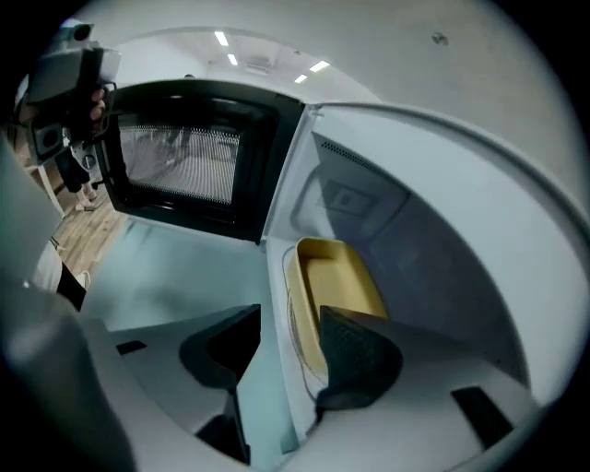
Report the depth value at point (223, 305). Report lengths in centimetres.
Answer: 18.5 cm
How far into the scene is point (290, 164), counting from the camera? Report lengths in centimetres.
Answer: 17.1 cm
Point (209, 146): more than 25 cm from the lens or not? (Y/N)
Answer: N
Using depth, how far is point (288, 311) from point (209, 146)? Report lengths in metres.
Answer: 0.252 m
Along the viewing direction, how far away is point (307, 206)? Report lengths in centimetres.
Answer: 22.1 cm
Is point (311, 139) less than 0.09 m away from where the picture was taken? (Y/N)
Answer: N
